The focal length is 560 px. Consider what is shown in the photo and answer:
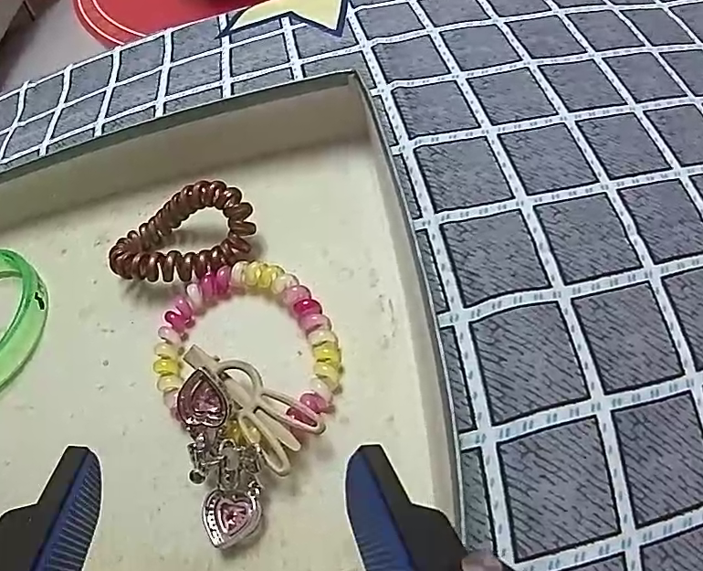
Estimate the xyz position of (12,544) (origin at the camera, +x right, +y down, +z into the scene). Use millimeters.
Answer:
(-53, 42, 71)

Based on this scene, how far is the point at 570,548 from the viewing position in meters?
0.144

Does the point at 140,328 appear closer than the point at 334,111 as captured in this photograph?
Yes

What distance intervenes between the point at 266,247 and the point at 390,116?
0.088 meters

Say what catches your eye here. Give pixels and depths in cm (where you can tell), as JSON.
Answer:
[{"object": "grey checked cloth", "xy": [647, 290], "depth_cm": 18.6}, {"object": "brown spiral hair tie", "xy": [186, 235]}]

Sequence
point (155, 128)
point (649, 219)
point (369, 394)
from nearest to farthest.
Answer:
point (369, 394), point (649, 219), point (155, 128)

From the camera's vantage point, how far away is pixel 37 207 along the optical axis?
24.6 cm

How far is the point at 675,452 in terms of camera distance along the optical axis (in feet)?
0.505

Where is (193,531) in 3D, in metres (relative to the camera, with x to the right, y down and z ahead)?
(-0.047, 0.077, 0.159)

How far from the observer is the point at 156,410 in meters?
0.184

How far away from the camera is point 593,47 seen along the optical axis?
26.4cm

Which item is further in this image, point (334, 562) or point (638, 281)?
point (638, 281)

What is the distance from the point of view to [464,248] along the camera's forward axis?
0.207 meters

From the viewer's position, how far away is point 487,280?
0.646ft

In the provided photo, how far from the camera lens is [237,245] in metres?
0.208

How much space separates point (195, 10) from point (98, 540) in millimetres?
618

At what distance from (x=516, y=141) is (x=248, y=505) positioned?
0.597ft

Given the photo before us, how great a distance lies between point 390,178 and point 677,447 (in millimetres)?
132
